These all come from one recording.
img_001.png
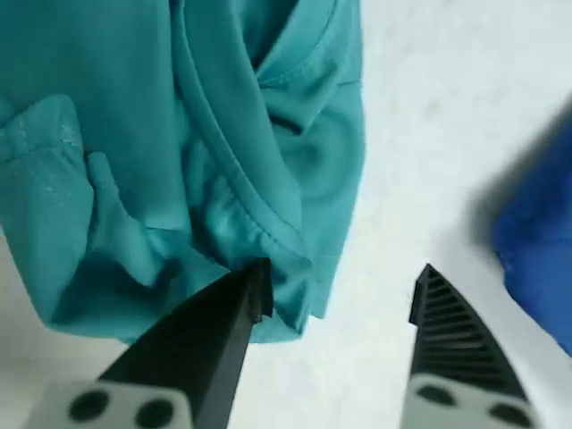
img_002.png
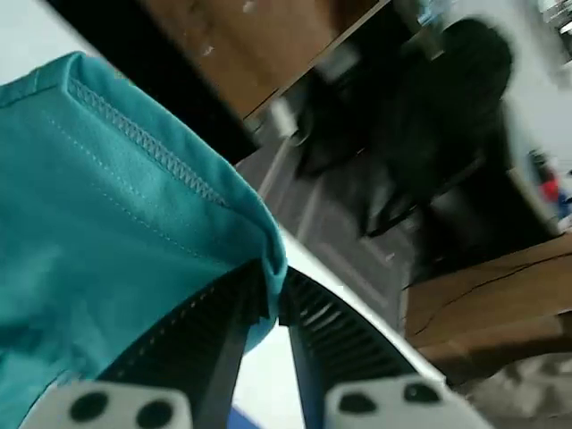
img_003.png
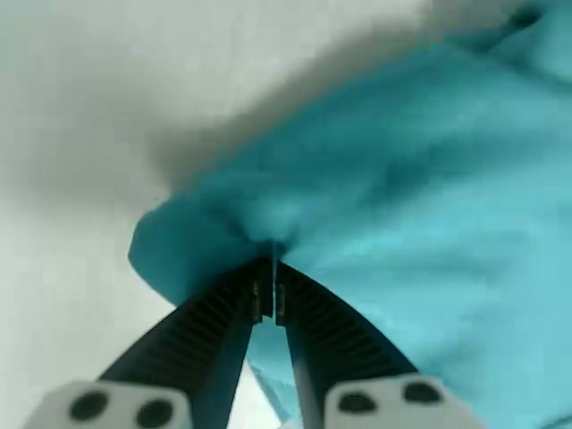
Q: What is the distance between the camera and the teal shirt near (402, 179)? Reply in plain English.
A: Looks like 4.9 inches.
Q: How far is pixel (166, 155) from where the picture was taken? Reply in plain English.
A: I'd say 5.0 inches.
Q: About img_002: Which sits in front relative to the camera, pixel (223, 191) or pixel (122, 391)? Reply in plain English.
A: Pixel (122, 391), it seems.
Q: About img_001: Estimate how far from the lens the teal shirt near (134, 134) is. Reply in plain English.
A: It's roughly 5.4 inches from the lens.
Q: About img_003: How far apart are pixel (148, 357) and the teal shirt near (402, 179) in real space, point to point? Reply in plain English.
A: Looks like 3.3 inches.
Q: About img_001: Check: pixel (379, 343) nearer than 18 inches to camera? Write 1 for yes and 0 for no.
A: 1
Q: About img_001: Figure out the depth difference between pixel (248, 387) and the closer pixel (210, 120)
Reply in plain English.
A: By about 2.0 inches.
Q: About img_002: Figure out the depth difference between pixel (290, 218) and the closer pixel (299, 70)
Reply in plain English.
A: Roughly 19.7 inches farther from the camera.
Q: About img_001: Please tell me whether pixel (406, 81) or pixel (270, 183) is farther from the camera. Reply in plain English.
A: Pixel (406, 81), it's more distant.
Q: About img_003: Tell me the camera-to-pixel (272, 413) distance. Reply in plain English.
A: The depth is 7.1 inches.
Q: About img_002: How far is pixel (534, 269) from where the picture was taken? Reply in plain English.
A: Maybe 64.0 inches.
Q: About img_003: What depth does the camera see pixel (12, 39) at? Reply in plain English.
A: 4.4 inches from the camera.
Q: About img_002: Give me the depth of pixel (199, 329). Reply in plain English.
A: Somewhere near 3.9 inches.
